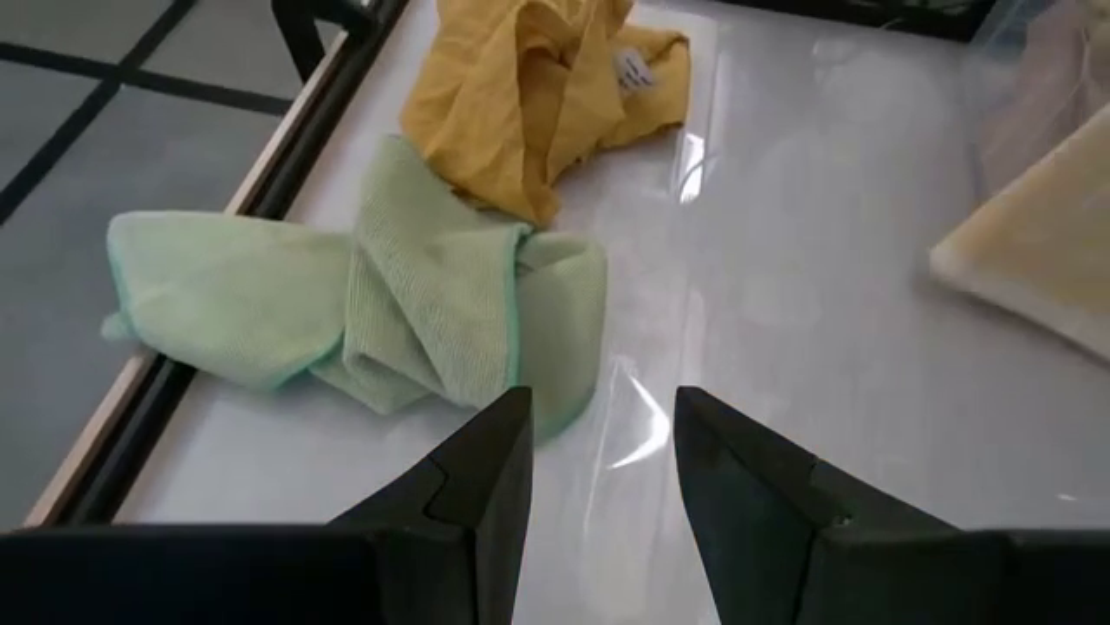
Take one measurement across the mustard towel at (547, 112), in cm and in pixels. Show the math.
Actual size ≈ 21.3 cm
Edge pixels: (403, 112), (684, 112)
Size in the image = 684 - 403 = 281 px
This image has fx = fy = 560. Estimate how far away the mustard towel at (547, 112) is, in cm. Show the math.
Depth = focal length · actual size / size in the image = 560 · 21.3 / 281 = 42.4 cm
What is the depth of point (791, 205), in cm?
42.1
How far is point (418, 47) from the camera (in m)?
0.493
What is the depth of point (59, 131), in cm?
161.2
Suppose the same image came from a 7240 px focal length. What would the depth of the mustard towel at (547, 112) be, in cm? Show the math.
Depth = focal length · actual size / size in the image = 7240 · 21.3 / 281 = 548.8 cm
